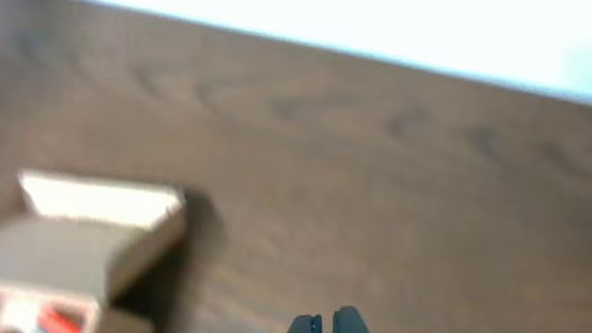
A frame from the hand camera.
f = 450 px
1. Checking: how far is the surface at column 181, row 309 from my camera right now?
44.1 cm
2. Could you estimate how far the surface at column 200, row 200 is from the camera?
49.1 cm
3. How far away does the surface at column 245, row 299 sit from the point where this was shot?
43.5 cm
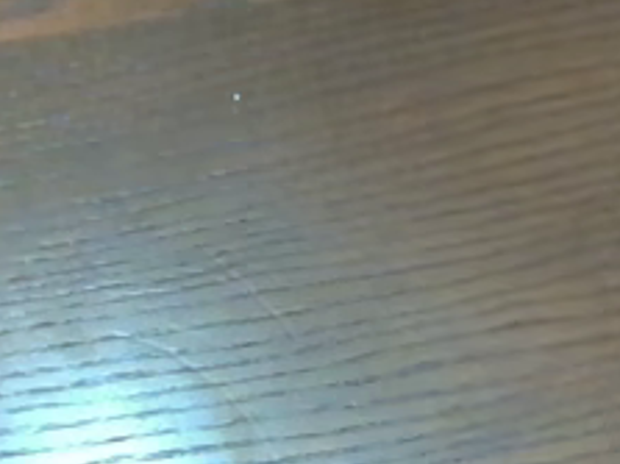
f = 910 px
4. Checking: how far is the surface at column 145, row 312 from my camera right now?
23.2 cm
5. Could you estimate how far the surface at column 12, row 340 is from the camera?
23.5 cm
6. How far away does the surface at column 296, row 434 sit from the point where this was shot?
23.6 cm
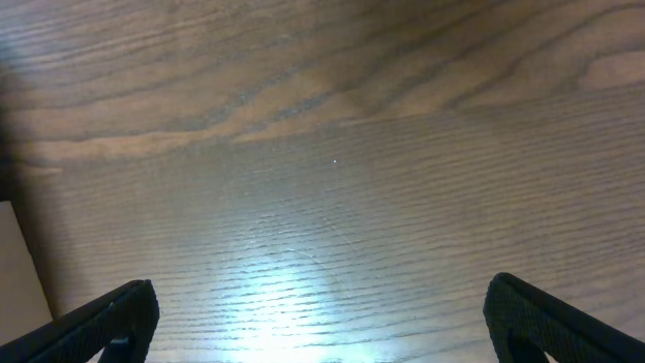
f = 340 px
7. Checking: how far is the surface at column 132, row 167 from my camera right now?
24.5 cm
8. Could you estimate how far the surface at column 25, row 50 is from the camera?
25.0 cm
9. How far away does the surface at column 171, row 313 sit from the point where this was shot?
25.0 cm
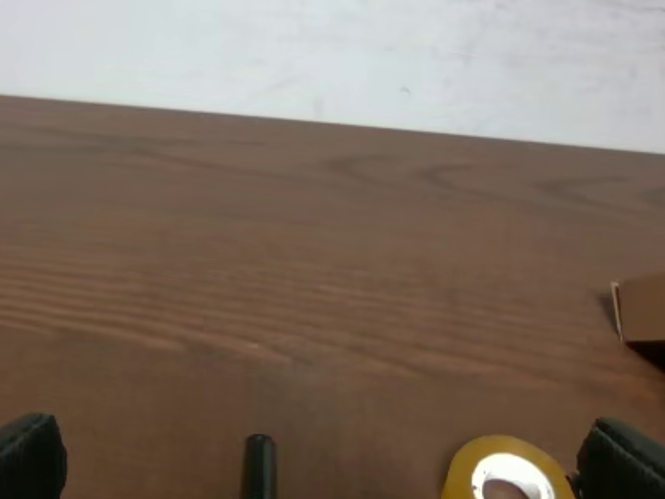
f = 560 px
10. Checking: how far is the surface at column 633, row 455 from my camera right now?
8.2 cm
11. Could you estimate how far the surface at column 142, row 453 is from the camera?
26.3 cm
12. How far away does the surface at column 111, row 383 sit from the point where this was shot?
29.6 cm
